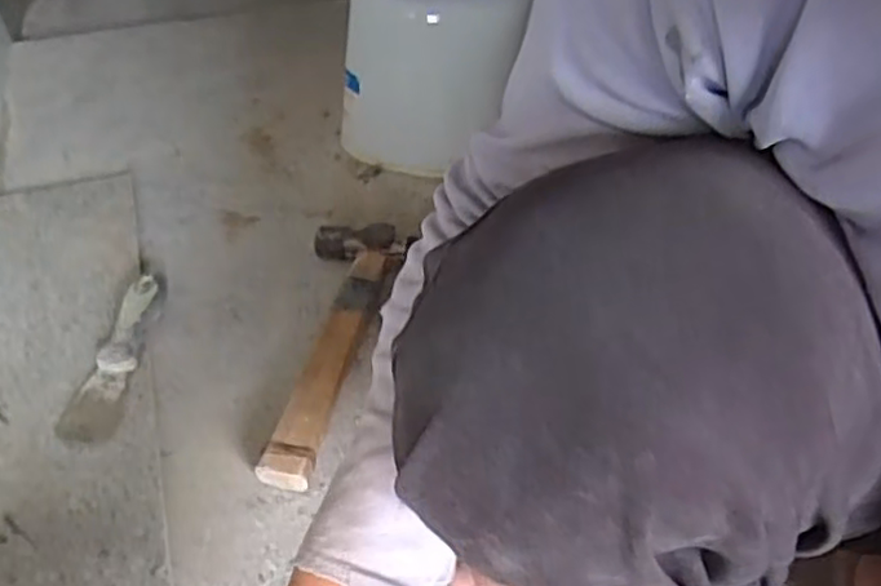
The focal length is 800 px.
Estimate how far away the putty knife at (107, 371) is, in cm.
69.4
